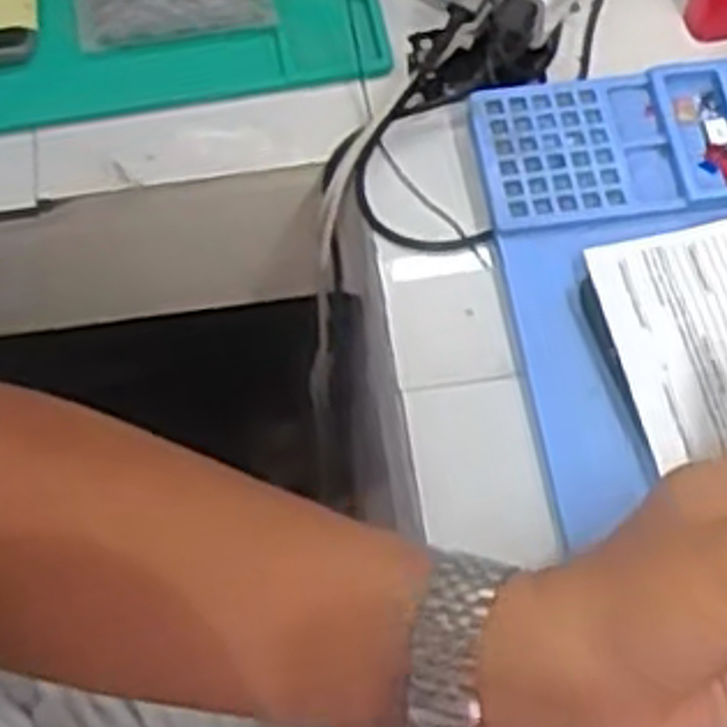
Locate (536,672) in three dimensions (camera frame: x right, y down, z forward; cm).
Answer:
(5.1, 9.0, 39.0)

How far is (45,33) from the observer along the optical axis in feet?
1.93

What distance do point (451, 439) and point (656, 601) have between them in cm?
15.7

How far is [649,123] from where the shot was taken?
555 millimetres

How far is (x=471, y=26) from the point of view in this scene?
22.57 inches

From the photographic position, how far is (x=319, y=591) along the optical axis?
1.346ft

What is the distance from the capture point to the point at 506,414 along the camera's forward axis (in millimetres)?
518

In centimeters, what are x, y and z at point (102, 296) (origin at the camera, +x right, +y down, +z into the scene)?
(-12.5, -3.3, 63.3)

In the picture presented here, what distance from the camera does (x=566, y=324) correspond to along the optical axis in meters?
0.51

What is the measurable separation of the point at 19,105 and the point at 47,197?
0.05 m

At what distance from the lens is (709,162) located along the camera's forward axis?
544mm

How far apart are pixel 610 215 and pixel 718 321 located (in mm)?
64

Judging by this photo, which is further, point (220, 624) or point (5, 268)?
point (5, 268)

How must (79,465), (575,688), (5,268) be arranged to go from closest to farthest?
(575,688)
(79,465)
(5,268)

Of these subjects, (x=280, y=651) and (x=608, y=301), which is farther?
(x=608, y=301)

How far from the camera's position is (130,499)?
1.422 feet

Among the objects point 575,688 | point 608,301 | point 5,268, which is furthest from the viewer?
point 5,268

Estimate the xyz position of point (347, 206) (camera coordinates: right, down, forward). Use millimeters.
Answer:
(-7, -69, 565)

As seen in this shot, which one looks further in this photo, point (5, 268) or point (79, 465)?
point (5, 268)

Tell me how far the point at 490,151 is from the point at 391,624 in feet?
0.76

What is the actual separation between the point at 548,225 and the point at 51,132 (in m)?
0.22

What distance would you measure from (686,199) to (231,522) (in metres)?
0.24

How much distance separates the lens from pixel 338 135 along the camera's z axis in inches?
22.38
